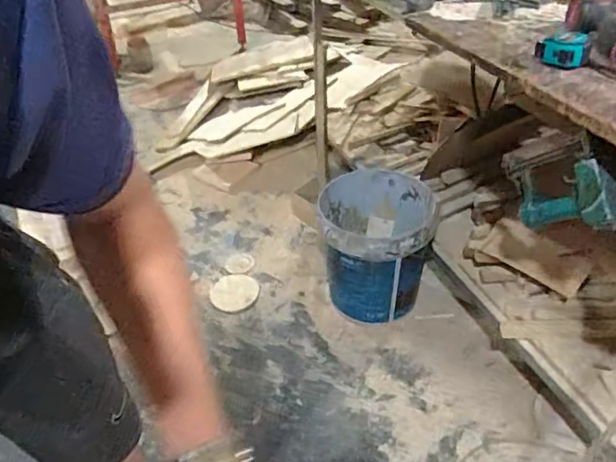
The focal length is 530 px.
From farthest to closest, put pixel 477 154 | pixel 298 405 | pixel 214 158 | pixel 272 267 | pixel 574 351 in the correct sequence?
pixel 214 158
pixel 272 267
pixel 477 154
pixel 298 405
pixel 574 351

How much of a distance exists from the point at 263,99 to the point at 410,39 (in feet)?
2.750

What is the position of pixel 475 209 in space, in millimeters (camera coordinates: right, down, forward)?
(416, -53, 1323)

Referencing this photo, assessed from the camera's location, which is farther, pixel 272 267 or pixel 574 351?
pixel 272 267

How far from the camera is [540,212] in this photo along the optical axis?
0.833m

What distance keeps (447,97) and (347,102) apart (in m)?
0.387

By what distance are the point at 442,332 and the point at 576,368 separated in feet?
1.191

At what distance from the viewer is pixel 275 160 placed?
6.221ft

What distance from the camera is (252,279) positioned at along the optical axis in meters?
1.520

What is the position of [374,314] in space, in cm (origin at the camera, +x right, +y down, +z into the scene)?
(16.9, 21.4, 136.5)

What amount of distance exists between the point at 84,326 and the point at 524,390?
0.995m

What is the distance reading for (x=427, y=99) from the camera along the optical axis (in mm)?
1687

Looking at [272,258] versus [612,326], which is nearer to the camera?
[612,326]

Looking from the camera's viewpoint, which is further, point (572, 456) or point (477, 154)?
point (477, 154)

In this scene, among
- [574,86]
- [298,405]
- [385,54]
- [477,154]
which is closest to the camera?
[574,86]

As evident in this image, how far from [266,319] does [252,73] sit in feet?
4.033

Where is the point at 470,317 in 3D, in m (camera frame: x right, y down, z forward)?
(0.419, 0.225, 1.379)

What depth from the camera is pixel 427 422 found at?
1179mm

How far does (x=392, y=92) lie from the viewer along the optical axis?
181.4 cm

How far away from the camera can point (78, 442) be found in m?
0.647

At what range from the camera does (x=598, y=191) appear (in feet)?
2.384

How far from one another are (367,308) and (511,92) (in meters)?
0.699

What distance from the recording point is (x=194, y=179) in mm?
1877
